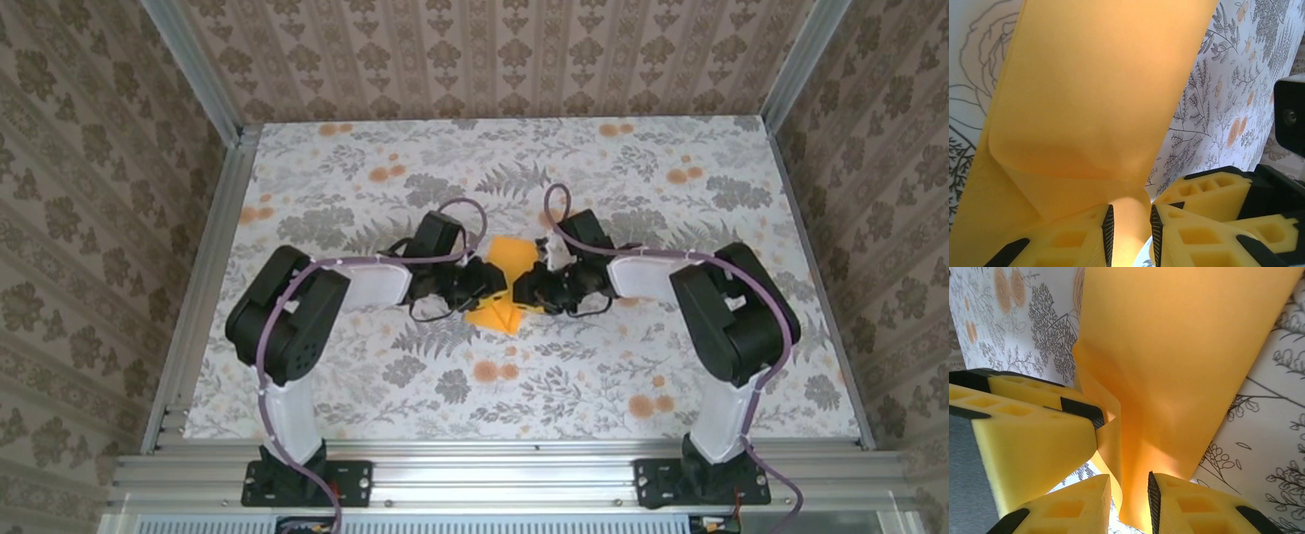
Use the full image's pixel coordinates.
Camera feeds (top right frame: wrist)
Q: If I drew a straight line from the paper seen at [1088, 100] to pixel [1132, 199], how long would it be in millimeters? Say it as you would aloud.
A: sixty-nine millimetres
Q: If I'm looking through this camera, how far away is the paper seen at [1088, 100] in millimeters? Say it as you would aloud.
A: eighty-five millimetres
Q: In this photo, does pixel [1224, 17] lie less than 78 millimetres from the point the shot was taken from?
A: no
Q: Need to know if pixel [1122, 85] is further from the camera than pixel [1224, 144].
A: no
